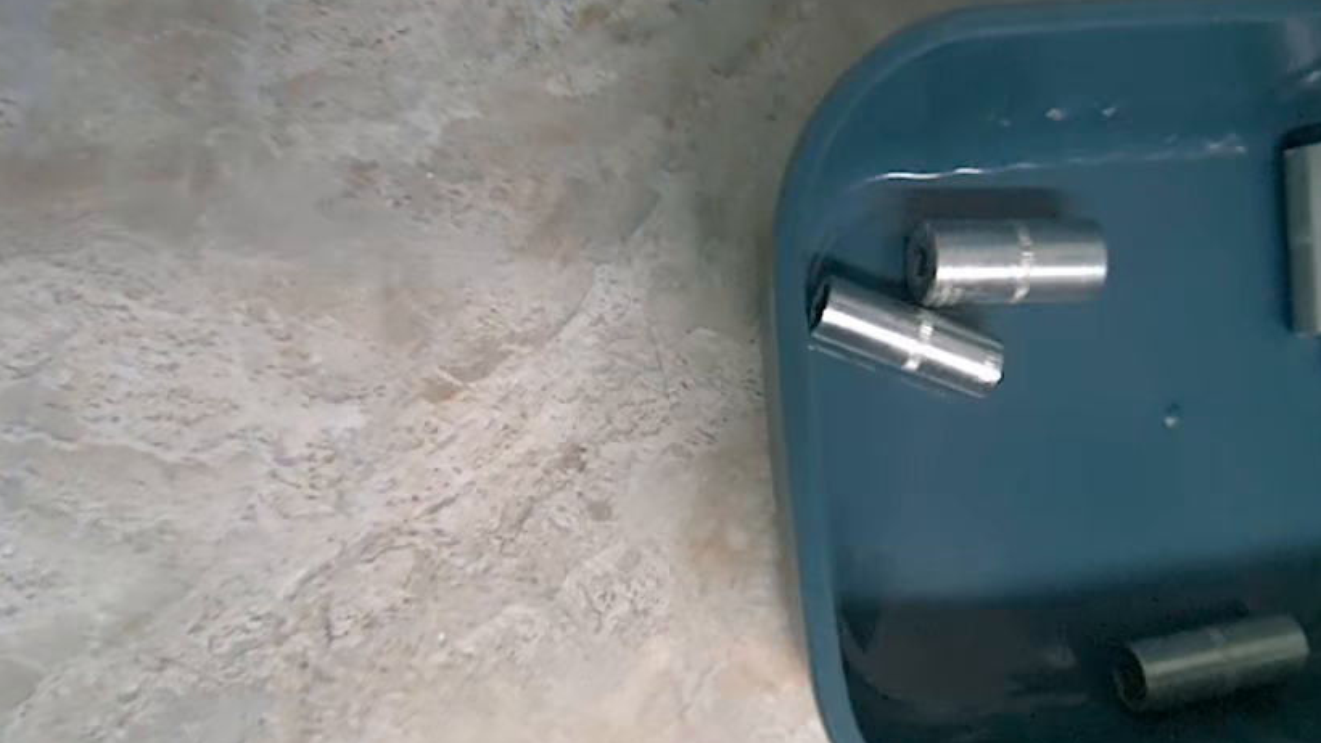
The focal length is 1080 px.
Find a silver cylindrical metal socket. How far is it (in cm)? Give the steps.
Location: (982, 261)
Edges: (909, 263), (1107, 263)
Span in pixels = 1107 − 909 = 198 px
Actual span ≈ 5.2 cm
Distance = focal length × actual span / span in pixels = 1080 × 5.2 / 198 = 28.4 cm
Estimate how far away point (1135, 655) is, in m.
0.272
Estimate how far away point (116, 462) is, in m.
0.237
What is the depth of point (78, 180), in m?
0.237
